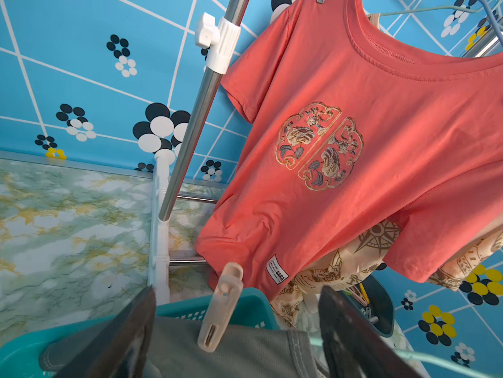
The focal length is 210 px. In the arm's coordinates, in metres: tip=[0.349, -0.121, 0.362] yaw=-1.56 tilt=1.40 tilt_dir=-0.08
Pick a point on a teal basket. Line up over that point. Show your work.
Teal basket: pixel (14, 361)
Going straight down, the gripper lands: below the image
Offset right in the image ~ -0.121 m
Offset up in the image ~ 0.020 m
Image right, in the arm's axes = (cos(yaw), sin(yaw)) = (cos(-1.56), sin(-1.56)) = (0.011, -1.000)
Image up, in the arm's axes = (-sin(yaw), cos(yaw)) = (1.000, 0.011)
Move = offset right * image right + offset up * image up = -0.121 * (0.011, -1.000) + 0.020 * (1.000, 0.011) = (0.019, 0.121) m
Target = tip + move = (0.349, -0.121) + (0.019, 0.121) = (0.368, 0.000) m
Length of the move = sqrt(0.019**2 + 0.121**2) = 0.122 m
Lined up before the move (within 0.02 m)? 0.122 >= 0.02, so no
